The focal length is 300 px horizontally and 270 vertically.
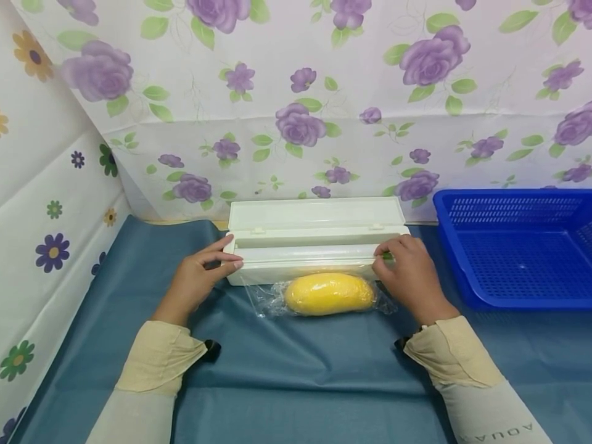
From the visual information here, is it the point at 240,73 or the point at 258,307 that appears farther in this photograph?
the point at 258,307

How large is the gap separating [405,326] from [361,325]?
7.6 cm

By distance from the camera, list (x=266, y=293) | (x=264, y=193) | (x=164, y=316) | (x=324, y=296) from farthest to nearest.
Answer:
1. (x=264, y=193)
2. (x=266, y=293)
3. (x=324, y=296)
4. (x=164, y=316)

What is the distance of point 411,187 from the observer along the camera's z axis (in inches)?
23.88

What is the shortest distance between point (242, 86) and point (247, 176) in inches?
7.27

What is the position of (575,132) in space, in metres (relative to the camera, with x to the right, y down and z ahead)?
(0.460, -0.164, 0.498)

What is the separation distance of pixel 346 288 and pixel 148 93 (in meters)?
0.441

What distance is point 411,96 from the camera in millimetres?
454

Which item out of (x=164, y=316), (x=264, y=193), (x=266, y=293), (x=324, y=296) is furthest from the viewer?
(x=264, y=193)

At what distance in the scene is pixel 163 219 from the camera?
0.673 m

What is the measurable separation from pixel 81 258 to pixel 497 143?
72.2cm

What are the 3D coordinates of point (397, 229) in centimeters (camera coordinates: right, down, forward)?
(19.1, 1.5, 56.9)

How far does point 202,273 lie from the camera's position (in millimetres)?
456

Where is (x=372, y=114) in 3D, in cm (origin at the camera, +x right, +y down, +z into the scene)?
(11.9, -18.6, 47.2)

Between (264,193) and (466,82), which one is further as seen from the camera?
(264,193)

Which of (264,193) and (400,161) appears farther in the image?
(264,193)

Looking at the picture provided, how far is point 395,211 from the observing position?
577 mm

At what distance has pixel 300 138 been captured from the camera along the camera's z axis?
1.695ft

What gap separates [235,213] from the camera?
22.78 inches

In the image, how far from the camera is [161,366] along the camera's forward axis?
0.389 meters

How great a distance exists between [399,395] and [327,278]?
0.685 ft

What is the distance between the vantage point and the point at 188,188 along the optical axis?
0.608 metres

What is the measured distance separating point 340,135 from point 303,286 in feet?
0.932
